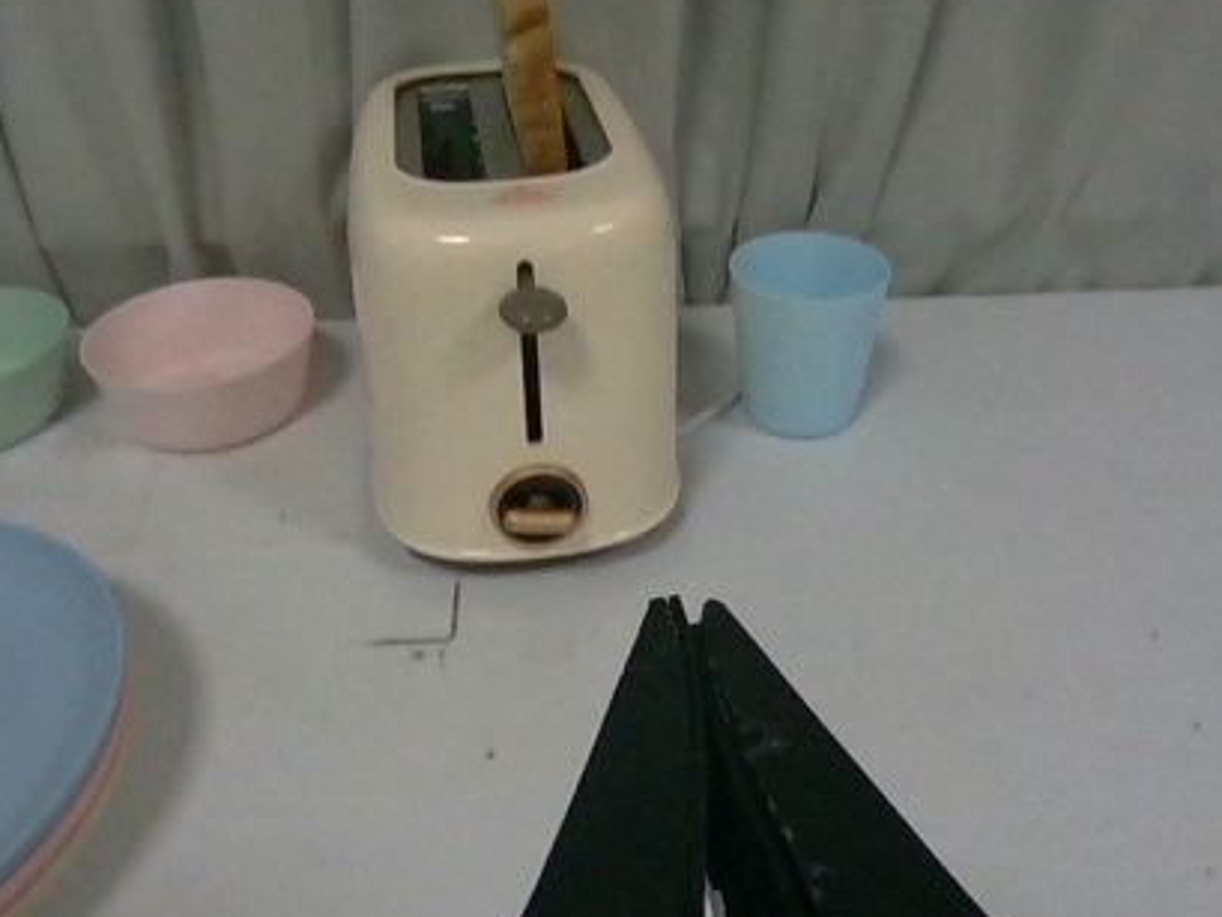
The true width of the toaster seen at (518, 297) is 12.6cm.
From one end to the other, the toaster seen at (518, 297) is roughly 19.1cm.
